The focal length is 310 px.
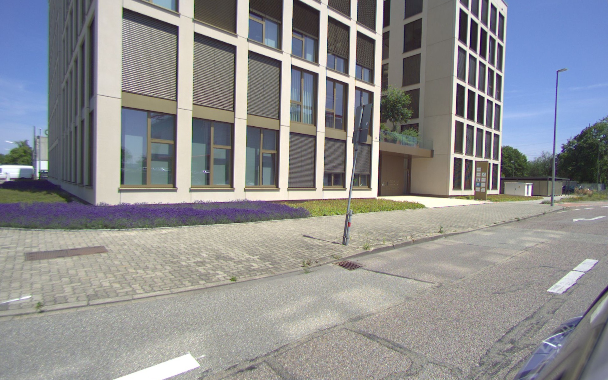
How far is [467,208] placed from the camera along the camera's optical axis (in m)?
19.3

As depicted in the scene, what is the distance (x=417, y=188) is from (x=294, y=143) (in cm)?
2023

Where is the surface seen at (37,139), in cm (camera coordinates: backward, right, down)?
(-5546, -4633, -797)

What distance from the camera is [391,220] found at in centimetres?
1278

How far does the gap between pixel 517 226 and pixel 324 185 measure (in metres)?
9.97

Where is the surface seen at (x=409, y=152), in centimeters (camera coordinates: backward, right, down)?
(-2837, 994, -294)

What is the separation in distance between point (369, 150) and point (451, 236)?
12434 mm

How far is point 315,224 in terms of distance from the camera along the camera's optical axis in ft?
35.8

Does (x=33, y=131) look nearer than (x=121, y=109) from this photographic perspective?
No

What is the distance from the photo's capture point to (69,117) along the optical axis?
1954 cm

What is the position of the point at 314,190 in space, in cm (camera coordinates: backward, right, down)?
(-1833, 83, 22)

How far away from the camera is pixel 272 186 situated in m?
16.6

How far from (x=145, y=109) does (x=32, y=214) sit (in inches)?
222

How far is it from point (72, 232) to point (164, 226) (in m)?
2.14

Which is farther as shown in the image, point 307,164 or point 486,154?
point 486,154

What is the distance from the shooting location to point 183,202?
12.9 metres

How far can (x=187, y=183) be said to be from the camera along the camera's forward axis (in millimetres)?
13455

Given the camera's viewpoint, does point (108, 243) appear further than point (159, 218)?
No

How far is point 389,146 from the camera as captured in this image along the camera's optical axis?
86.1 feet

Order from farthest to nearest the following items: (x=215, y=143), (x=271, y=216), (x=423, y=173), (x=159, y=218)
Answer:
(x=423, y=173) → (x=215, y=143) → (x=271, y=216) → (x=159, y=218)

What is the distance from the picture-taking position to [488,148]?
120 ft

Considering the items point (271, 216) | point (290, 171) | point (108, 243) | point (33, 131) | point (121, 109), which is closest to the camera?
point (108, 243)

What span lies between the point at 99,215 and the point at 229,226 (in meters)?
3.44
